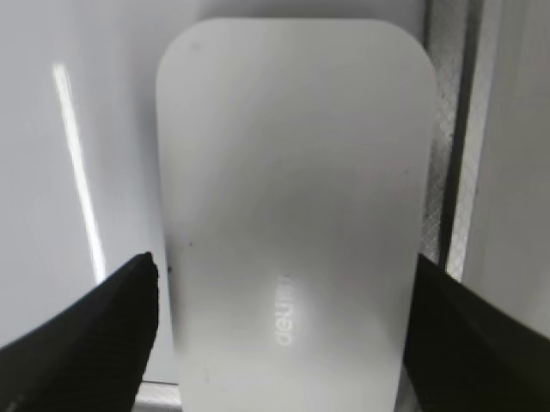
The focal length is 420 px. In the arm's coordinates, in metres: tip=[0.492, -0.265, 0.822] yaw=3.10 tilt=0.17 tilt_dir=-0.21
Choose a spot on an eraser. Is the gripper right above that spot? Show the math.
Eraser: at (293, 214)
Spot straight below the gripper: (272, 278)
Offset right in the image: about 0.007 m
Offset up in the image: about 0.027 m
Image right, in the arm's axes = (cos(yaw), sin(yaw)) = (cos(3.10), sin(3.10)) = (-0.999, 0.042)
Image up, in the arm's axes = (-sin(yaw), cos(yaw)) = (-0.042, -0.999)
Move = offset right * image right + offset up * image up = 0.007 * (-0.999, 0.042) + 0.027 * (-0.042, -0.999) = (-0.008, -0.027) m
Goal = tip + move = (0.492, -0.265) + (-0.008, -0.027) = (0.484, -0.292) m
Distance to move = sqrt((-0.008)^2 + (-0.027)^2) = 0.028 m
Lined up (within 0.02 m)? 0.028 >= 0.02, so no
